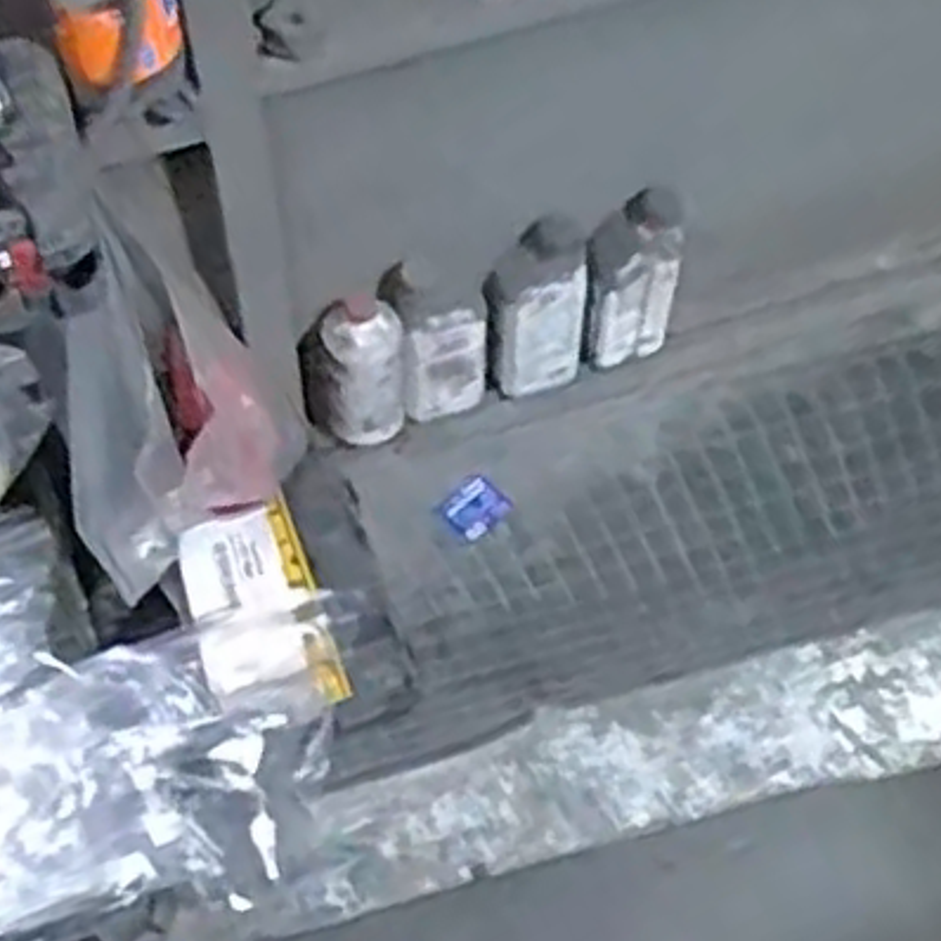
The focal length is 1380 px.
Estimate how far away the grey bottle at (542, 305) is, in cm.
146.3
